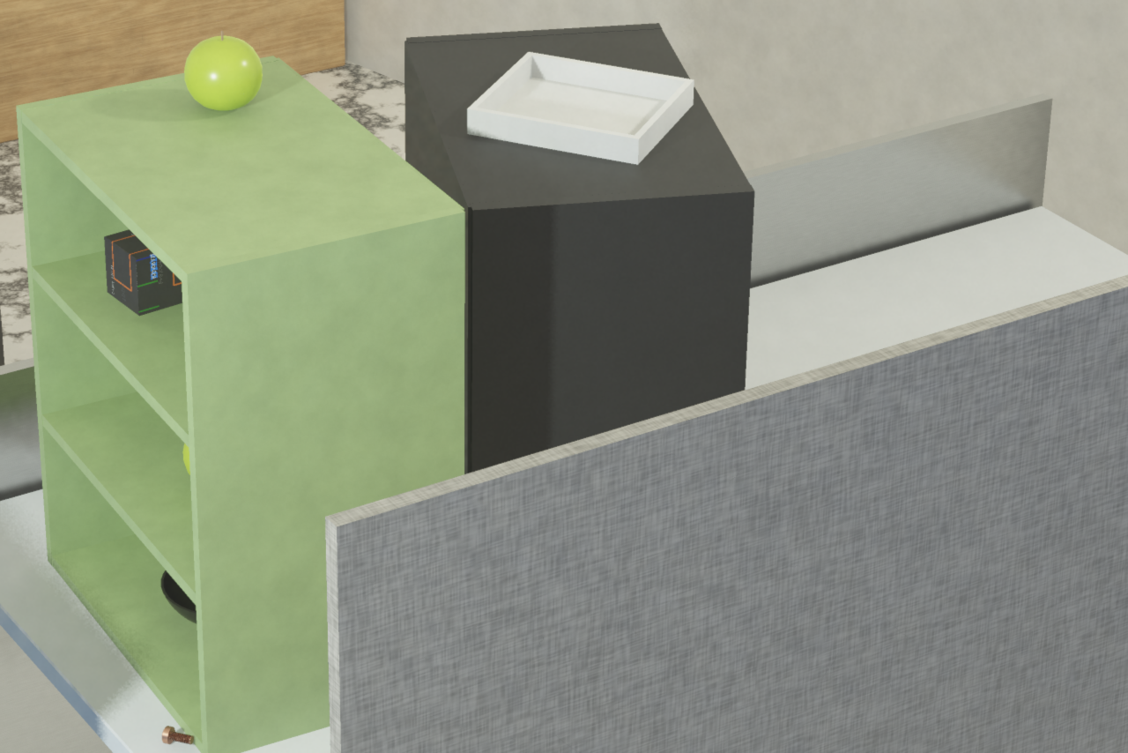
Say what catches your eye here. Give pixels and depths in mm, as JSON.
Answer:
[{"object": "tray", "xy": [581, 108], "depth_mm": 3598}]

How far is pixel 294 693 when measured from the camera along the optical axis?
3401mm

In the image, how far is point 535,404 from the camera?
3.490m

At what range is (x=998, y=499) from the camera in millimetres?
3248

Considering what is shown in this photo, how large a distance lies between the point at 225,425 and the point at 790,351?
1191mm

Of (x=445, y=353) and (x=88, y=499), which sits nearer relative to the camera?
(x=445, y=353)

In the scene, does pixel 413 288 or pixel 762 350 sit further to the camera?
pixel 762 350

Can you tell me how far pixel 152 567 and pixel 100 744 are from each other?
1.605 ft

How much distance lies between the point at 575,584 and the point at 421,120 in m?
0.867

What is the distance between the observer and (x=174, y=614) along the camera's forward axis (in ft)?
11.837

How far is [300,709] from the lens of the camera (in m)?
3.414

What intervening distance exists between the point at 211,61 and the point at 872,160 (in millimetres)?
1283

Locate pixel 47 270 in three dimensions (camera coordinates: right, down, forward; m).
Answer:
(-0.564, -0.116, 3.529)

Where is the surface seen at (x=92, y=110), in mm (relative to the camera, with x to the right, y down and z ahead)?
(-503, -284, 3452)

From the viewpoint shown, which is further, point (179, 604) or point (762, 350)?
point (762, 350)

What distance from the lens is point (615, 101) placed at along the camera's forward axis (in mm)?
3615

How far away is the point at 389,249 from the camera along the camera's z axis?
3.218 meters

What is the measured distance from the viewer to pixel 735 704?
316.0 cm
